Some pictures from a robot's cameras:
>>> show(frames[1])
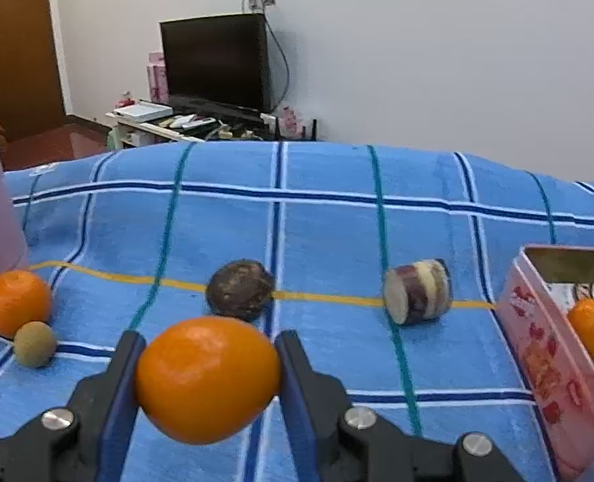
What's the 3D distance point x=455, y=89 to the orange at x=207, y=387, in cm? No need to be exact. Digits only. 139
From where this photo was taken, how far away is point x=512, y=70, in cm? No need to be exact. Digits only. 107
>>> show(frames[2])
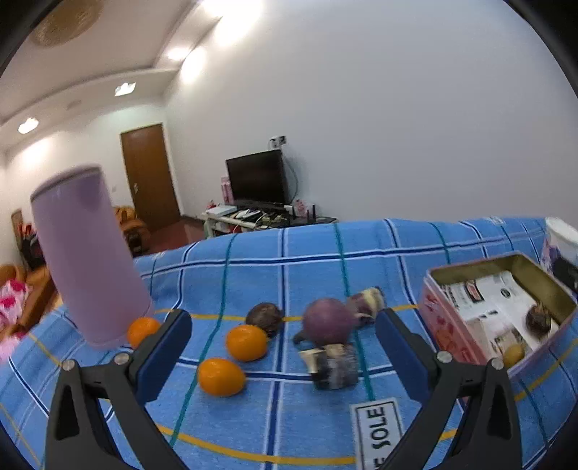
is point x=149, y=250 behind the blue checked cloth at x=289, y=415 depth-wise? Yes
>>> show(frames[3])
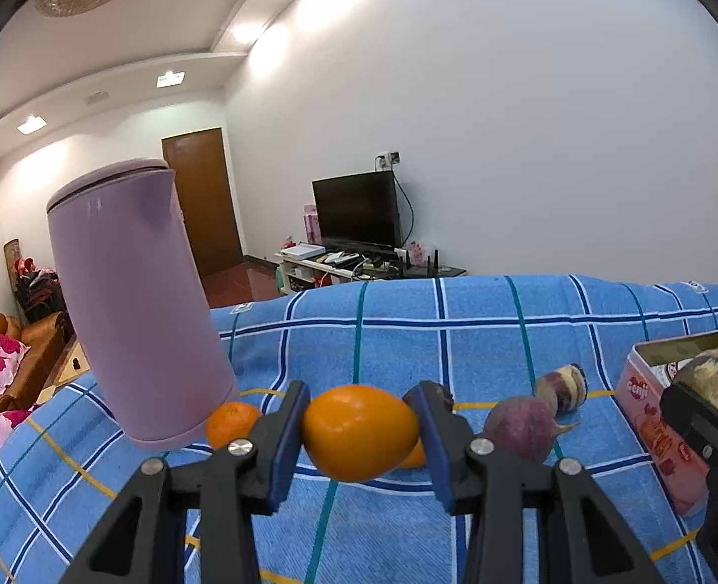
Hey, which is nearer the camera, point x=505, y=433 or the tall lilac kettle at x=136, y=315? point x=505, y=433
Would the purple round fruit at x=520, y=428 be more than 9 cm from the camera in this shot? Yes
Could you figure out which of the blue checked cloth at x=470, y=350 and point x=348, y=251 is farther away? point x=348, y=251
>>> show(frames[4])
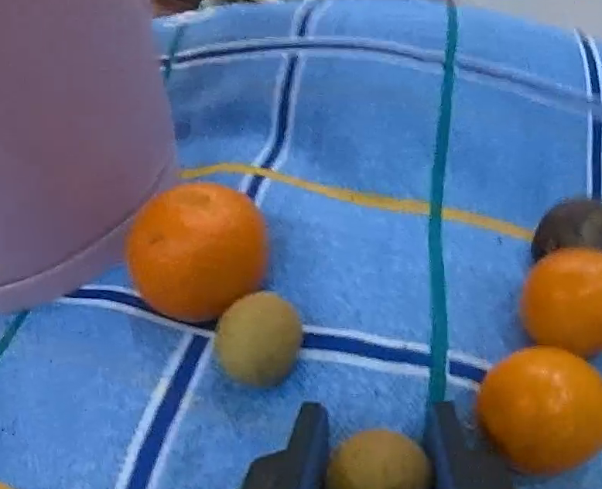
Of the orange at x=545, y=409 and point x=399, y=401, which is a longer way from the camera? point x=399, y=401
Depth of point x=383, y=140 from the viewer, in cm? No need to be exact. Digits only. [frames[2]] 112
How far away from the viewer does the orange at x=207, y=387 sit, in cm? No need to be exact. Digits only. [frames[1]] 9
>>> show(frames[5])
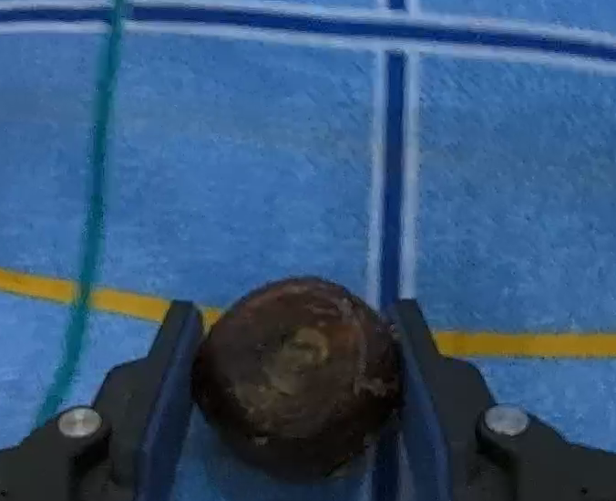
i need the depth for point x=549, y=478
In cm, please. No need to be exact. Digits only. 7
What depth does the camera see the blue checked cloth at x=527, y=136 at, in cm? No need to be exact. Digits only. 14
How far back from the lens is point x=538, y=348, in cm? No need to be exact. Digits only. 13
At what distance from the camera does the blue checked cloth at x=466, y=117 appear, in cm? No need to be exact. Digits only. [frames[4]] 21
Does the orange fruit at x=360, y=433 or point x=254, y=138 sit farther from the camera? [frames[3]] point x=254, y=138
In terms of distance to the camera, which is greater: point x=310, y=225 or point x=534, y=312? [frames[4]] point x=310, y=225
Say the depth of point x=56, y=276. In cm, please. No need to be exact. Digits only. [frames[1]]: 26
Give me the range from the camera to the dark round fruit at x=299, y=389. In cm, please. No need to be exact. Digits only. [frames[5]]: 10
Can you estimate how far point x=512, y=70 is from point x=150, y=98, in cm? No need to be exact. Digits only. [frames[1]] 206
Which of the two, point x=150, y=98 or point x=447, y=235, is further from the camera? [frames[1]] point x=150, y=98
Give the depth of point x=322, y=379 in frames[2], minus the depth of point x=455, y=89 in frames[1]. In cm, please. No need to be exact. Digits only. -109
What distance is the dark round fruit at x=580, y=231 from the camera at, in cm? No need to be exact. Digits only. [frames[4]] 16
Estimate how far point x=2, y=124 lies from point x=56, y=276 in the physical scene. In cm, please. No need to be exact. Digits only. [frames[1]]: 425
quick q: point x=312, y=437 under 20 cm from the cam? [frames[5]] Yes
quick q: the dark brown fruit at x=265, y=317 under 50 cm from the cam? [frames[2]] Yes
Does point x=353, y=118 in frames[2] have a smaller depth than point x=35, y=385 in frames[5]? No
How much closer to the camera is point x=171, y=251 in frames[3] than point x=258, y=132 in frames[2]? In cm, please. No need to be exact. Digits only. 164
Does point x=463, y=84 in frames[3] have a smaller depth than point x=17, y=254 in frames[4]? No
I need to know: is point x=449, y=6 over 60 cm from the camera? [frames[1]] Yes
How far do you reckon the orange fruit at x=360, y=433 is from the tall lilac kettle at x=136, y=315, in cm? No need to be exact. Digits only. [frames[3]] 19
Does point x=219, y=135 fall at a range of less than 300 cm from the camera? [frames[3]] No
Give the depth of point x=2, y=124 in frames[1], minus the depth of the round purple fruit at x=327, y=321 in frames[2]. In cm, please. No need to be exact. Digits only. 303
